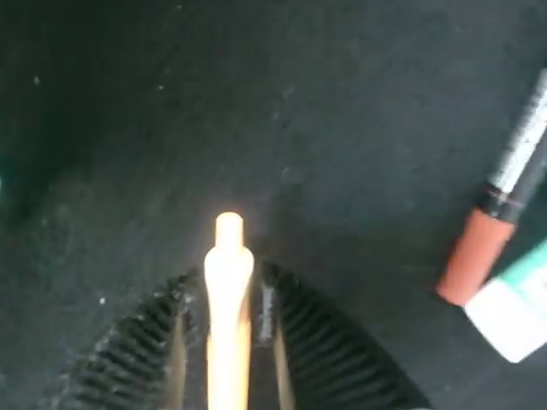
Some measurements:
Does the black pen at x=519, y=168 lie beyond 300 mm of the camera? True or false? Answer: false
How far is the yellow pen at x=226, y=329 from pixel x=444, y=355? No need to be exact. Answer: 83 mm
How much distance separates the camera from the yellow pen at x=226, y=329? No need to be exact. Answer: 133 mm
